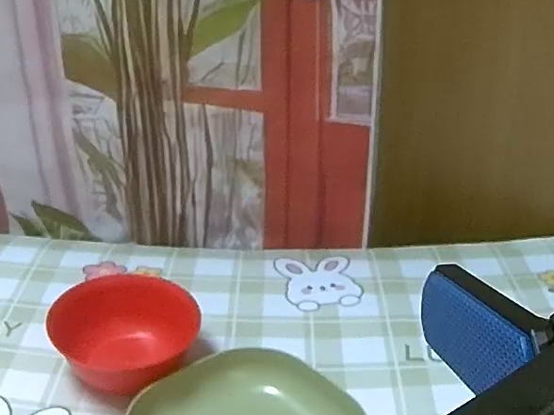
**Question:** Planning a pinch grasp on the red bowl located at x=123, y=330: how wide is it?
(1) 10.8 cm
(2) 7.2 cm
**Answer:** (1)

